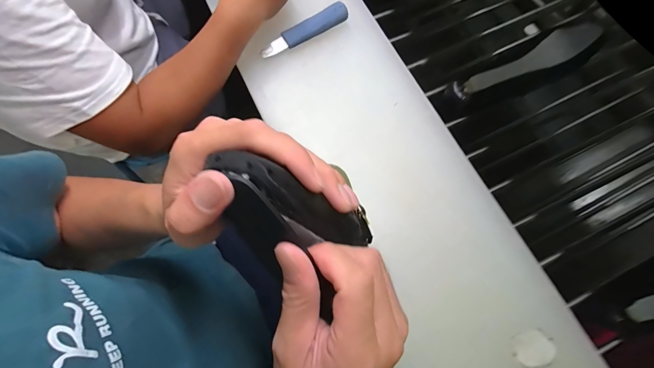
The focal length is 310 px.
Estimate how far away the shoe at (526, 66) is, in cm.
51.7
